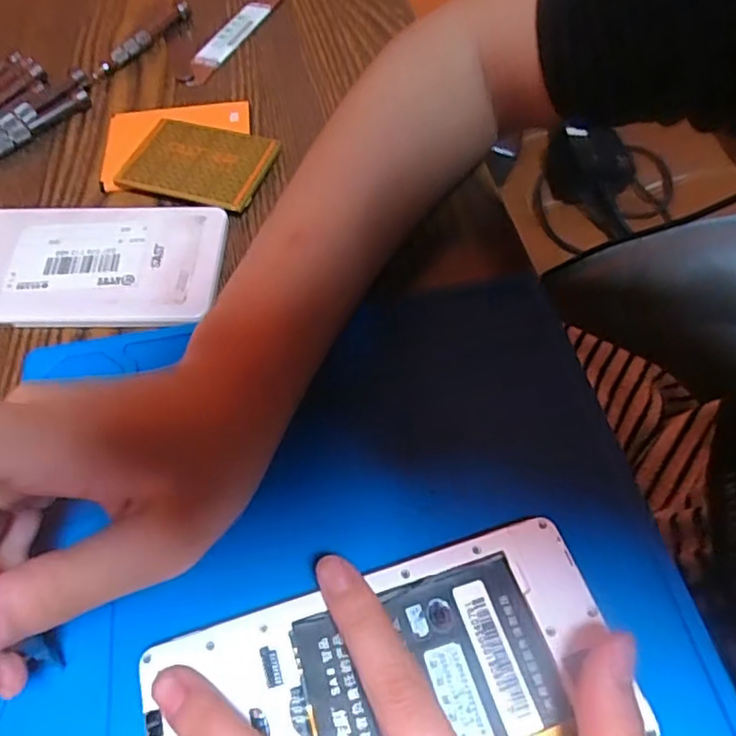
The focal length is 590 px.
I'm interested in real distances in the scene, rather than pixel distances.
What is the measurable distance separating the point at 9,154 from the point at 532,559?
0.341 m

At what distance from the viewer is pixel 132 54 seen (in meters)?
0.379

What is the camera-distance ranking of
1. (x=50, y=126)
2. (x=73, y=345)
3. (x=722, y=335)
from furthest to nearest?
(x=722, y=335) > (x=50, y=126) > (x=73, y=345)

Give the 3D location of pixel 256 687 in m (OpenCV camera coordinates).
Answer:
(-0.033, 0.095, 0.178)

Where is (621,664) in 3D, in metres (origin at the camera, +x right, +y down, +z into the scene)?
(0.069, 0.081, 0.168)

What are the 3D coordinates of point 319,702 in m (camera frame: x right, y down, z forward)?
(-0.015, 0.100, 0.180)

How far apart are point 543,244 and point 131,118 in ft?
1.870

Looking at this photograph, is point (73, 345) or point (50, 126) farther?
point (50, 126)

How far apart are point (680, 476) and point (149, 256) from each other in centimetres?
40.3

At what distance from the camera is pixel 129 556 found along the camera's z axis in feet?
0.503

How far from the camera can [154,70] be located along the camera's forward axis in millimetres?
372

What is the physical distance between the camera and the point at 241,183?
302 mm

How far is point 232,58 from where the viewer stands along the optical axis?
1.234 feet

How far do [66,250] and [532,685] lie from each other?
0.867ft

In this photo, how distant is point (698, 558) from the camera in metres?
0.387

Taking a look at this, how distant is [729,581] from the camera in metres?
0.353

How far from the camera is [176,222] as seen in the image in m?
0.290

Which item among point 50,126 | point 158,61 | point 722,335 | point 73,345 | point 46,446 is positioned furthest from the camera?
point 722,335

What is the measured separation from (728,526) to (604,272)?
0.837 feet

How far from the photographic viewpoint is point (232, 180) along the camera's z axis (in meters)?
0.302

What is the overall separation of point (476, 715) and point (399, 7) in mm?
421

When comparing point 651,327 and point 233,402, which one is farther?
point 651,327

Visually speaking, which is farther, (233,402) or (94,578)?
(233,402)
